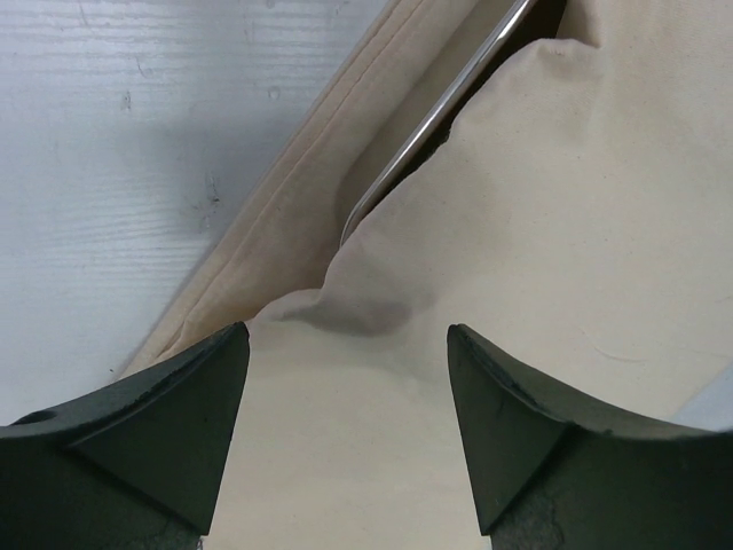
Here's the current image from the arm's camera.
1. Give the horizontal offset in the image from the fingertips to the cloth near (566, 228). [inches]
3.6 in right
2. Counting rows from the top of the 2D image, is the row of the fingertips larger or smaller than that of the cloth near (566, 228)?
Larger
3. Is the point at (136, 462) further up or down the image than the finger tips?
Down
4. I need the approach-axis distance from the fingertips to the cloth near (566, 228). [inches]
Approx. 2.3 in
